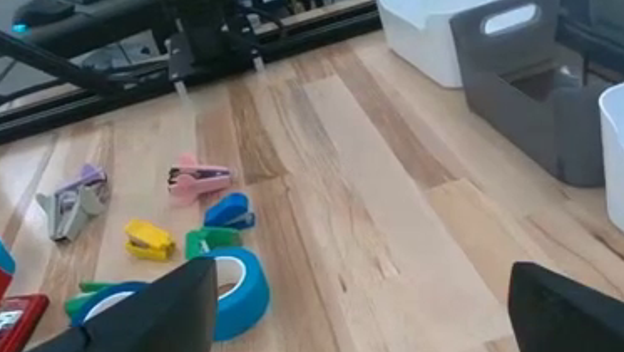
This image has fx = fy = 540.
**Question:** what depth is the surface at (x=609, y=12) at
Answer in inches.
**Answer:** Approx. 18.7in

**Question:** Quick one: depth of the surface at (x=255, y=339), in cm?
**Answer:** Approx. 33.4cm

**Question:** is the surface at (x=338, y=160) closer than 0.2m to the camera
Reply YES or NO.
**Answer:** NO

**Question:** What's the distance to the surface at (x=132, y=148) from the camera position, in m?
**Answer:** Approx. 0.609m

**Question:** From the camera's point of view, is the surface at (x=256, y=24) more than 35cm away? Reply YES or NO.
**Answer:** YES

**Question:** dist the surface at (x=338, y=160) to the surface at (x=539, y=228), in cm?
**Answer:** Approx. 18.8cm

